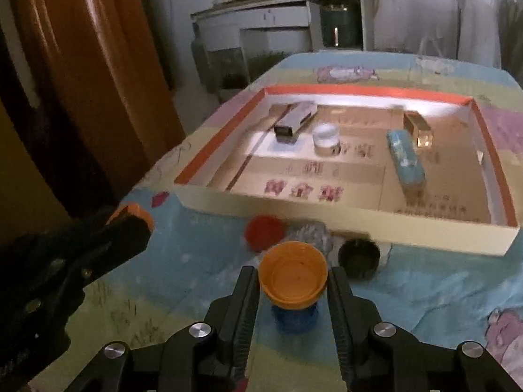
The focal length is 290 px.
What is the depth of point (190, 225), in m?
0.261
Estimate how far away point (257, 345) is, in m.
0.172
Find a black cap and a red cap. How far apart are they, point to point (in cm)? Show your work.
Black cap: at (359, 255), depth: about 20.2 cm
Red cap: at (264, 231), depth: about 23.1 cm
Gap in the image plane: about 7.2 cm
Depth gap = 23.1 - 20.2 = 2.9 cm
Straight-line distance = sqrt(gap in the image plane^2 + depth gap^2) = sqrt(7.2^2 + 2.9^2) = 7.8 cm
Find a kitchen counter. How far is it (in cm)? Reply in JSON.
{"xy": [281, 2], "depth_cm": 144.6}
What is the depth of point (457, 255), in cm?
19.4
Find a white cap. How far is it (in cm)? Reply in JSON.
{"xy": [325, 138], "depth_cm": 30.9}
